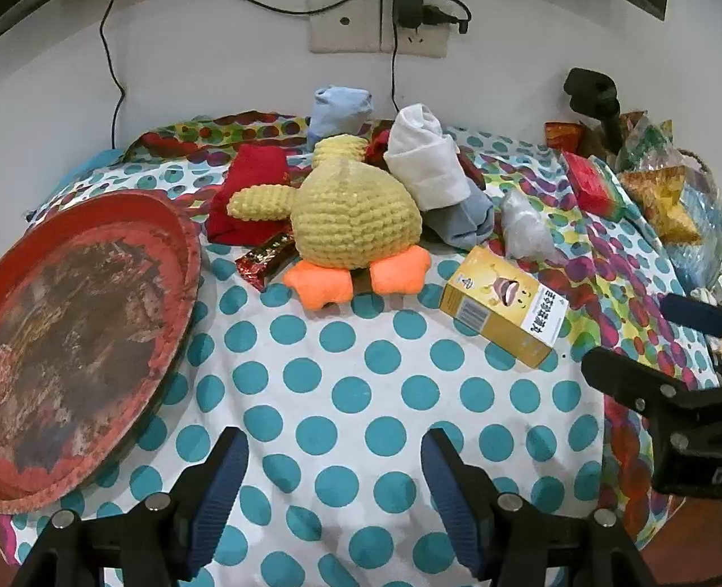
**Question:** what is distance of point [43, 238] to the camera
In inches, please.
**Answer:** The distance between the lens and point [43, 238] is 11 inches.

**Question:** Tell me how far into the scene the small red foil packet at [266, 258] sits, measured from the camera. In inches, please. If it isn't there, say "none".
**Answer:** From the viewpoint of this photo, the small red foil packet at [266, 258] is 10 inches away.

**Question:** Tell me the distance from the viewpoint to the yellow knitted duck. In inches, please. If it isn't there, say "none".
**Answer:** Along the camera's viewing axis, the yellow knitted duck is 8 inches out.

